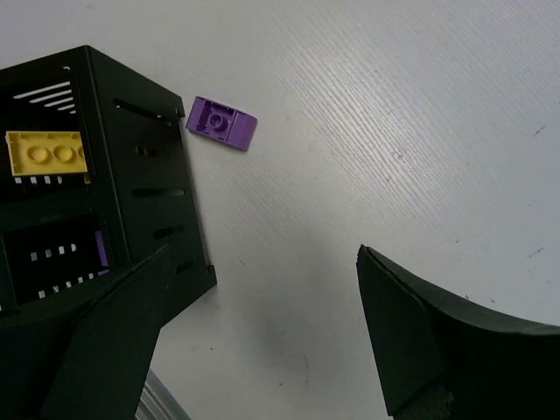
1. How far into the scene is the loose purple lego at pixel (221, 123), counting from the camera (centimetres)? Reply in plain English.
31.0 centimeters.
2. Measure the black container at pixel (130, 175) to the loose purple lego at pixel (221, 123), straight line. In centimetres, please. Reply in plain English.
Looks like 10.9 centimeters.
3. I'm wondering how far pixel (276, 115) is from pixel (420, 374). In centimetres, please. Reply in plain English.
Estimated: 27.4 centimeters.
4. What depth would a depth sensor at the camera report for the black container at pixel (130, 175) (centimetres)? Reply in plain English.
Maybe 22.9 centimeters.
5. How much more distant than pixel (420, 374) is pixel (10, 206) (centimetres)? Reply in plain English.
Close to 14.0 centimeters.
